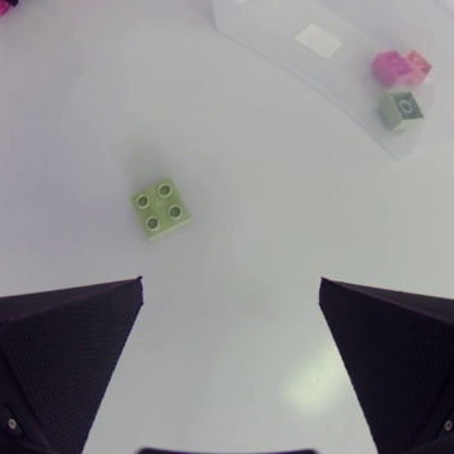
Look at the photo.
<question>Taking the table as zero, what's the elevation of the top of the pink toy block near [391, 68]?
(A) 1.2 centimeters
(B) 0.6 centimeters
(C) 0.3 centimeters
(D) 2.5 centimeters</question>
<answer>D</answer>
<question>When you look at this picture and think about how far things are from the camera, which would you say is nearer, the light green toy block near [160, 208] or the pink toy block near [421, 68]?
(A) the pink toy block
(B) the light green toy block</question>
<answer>B</answer>
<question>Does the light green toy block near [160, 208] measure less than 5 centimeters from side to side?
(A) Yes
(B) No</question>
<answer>A</answer>
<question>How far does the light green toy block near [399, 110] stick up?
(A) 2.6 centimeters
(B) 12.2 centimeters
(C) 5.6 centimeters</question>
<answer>A</answer>
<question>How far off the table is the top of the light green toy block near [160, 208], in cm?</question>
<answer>2.0 centimeters</answer>
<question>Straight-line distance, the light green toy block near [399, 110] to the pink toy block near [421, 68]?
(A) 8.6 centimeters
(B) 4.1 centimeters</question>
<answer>A</answer>
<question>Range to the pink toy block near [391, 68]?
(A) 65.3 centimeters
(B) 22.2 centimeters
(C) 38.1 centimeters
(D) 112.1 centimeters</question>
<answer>B</answer>
